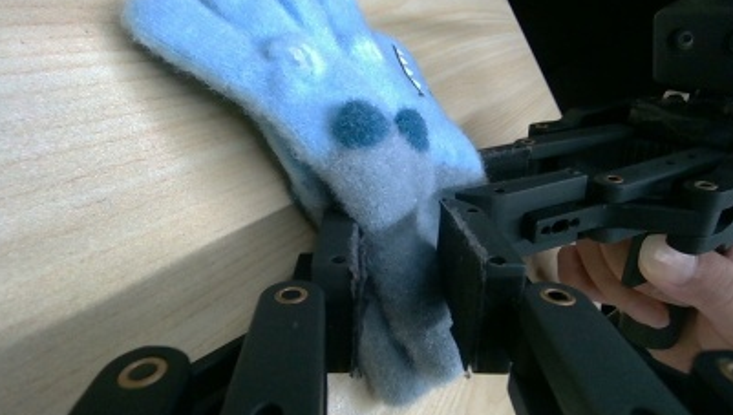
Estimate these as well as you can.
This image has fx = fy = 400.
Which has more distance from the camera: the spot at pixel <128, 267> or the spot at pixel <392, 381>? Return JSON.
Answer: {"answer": "spot at pixel <392, 381>"}
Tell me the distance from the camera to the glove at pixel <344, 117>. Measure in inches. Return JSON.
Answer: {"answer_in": 4.0}
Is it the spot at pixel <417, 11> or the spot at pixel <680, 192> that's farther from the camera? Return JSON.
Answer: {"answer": "spot at pixel <417, 11>"}
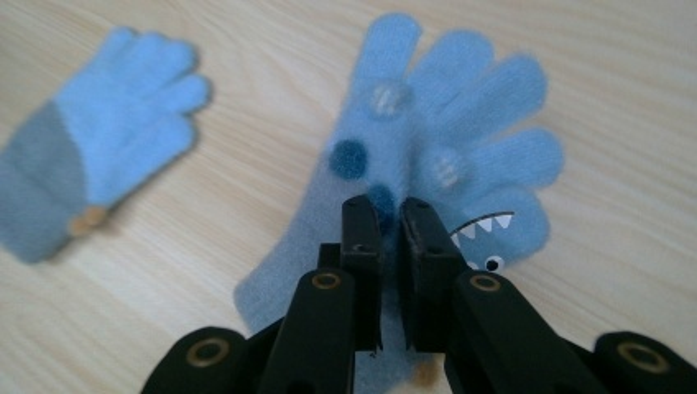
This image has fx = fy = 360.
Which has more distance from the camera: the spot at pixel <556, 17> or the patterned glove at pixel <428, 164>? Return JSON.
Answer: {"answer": "spot at pixel <556, 17>"}
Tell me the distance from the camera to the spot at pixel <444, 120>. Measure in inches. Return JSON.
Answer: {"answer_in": 3.9}
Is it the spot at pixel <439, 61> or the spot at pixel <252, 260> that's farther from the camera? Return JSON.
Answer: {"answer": "spot at pixel <252, 260>"}
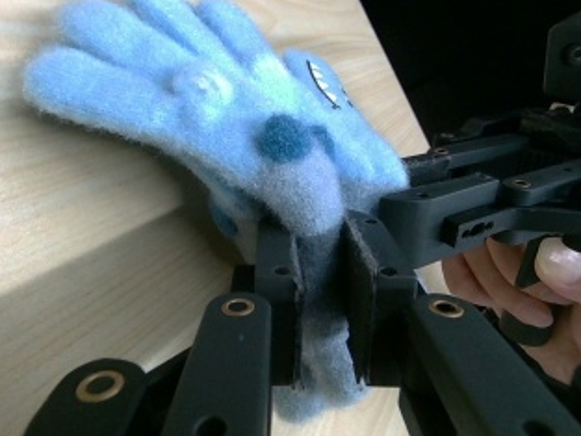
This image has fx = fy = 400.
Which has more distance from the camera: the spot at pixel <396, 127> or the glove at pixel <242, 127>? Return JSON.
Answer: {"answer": "spot at pixel <396, 127>"}
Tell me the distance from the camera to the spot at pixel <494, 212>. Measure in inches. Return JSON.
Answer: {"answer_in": 5.0}
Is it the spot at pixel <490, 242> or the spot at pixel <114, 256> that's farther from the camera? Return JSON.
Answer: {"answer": "spot at pixel <490, 242>"}
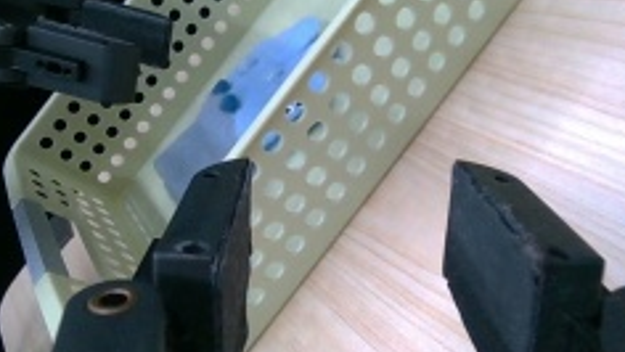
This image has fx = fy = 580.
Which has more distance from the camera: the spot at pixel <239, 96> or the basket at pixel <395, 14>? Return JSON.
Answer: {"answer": "spot at pixel <239, 96>"}
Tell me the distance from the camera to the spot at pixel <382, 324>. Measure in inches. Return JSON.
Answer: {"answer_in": 9.5}
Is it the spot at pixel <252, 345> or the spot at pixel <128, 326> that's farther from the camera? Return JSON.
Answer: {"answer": "spot at pixel <252, 345>"}
